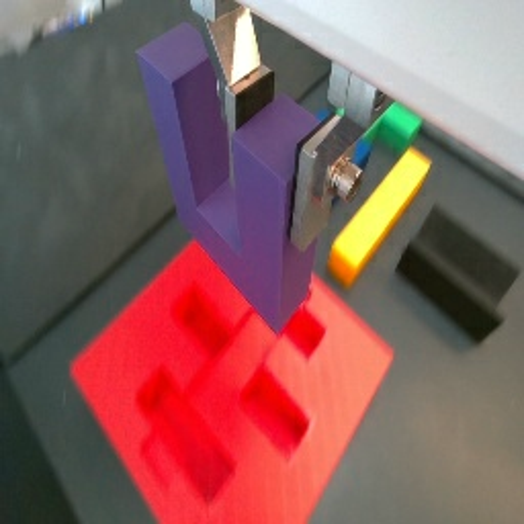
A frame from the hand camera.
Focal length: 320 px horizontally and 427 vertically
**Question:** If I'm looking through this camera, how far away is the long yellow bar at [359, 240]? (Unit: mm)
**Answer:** About 410 millimeters from the camera.

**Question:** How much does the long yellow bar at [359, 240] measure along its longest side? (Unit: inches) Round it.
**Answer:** 8 inches.

